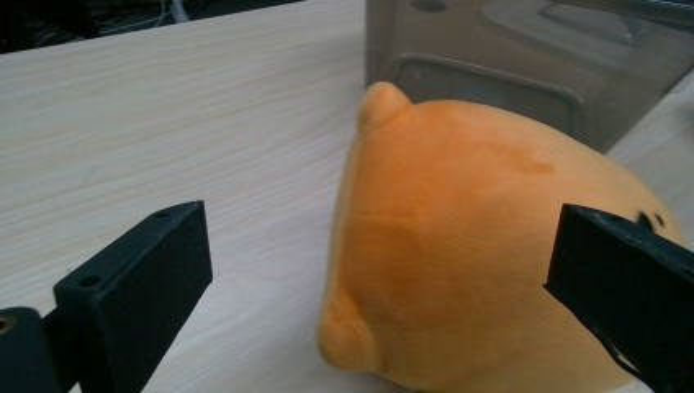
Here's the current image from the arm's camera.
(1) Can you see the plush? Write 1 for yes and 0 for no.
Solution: 1
